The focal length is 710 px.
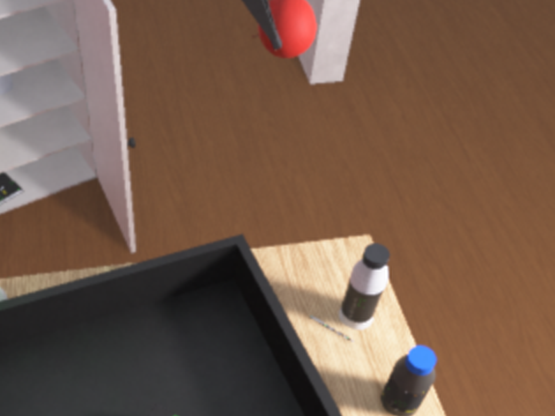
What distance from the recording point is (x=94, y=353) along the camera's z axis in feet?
2.776

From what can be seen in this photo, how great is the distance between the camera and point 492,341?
200.6 centimetres

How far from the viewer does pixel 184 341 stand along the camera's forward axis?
0.873 meters

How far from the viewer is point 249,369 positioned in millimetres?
855

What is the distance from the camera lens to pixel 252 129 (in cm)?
252.6

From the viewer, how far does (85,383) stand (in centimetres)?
81.6

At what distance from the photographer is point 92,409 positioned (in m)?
0.793
